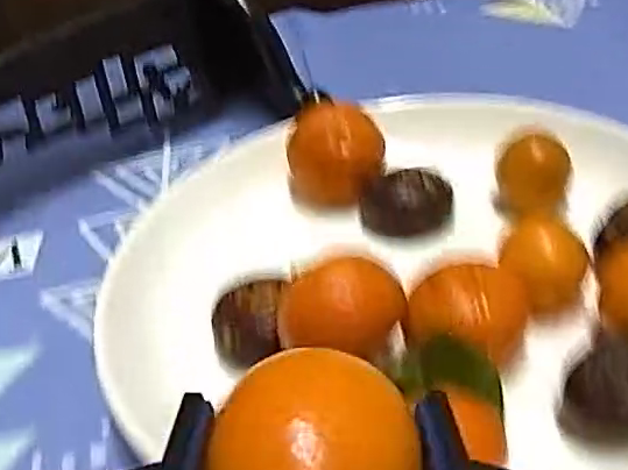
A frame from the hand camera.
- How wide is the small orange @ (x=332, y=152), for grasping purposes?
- 0.045 meters
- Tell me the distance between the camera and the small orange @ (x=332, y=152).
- 0.322 meters
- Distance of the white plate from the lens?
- 0.327 meters
